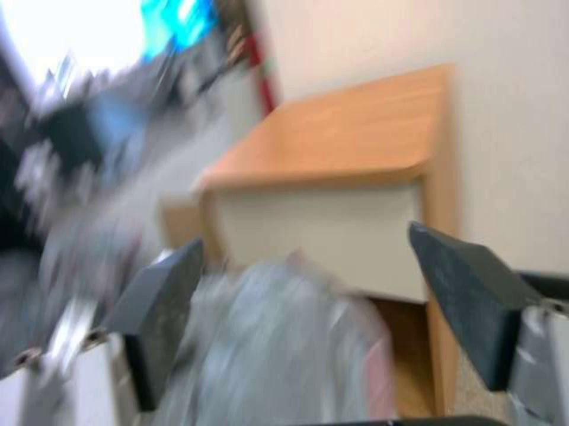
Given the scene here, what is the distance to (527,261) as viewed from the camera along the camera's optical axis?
26.56 inches

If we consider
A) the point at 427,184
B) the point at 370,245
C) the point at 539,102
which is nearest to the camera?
the point at 427,184

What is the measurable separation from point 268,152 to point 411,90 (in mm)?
283

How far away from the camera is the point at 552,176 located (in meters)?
0.58

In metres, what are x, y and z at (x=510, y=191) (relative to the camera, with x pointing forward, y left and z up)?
(0.631, -0.496, 0.037)

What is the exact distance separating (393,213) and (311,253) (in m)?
0.17

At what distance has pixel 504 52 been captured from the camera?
0.54 meters

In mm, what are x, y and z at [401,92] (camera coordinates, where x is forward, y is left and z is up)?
(543, -219, 172)

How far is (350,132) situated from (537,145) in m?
0.41

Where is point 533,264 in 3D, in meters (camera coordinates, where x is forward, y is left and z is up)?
(0.669, -0.580, -0.089)

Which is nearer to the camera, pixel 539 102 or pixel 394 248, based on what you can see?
pixel 394 248

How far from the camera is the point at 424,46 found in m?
0.60

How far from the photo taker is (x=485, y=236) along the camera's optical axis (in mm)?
698

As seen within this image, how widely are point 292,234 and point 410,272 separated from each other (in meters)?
0.20

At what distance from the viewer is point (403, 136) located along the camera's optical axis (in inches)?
15.93

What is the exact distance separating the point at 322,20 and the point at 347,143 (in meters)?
0.36

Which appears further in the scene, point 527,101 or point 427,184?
point 527,101

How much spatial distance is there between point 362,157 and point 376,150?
0.02 meters

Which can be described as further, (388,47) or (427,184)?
(388,47)

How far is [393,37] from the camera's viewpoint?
628mm

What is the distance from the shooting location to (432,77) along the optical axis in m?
0.56

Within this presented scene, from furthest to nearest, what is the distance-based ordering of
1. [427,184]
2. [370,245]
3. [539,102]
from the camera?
[539,102], [370,245], [427,184]

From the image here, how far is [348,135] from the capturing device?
1.531ft
